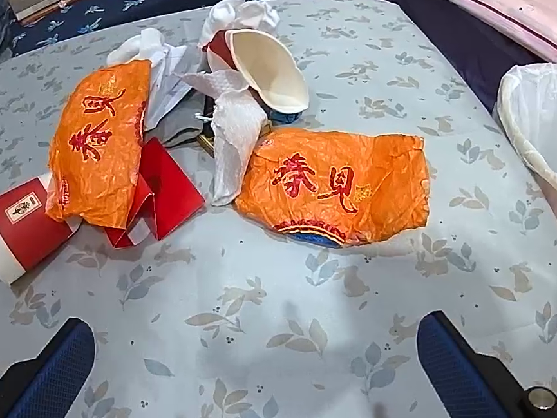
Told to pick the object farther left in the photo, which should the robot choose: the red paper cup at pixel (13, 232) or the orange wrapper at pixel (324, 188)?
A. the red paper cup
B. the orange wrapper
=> A
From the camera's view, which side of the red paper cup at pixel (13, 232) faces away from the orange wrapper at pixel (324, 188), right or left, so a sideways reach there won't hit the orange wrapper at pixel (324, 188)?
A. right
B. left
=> B
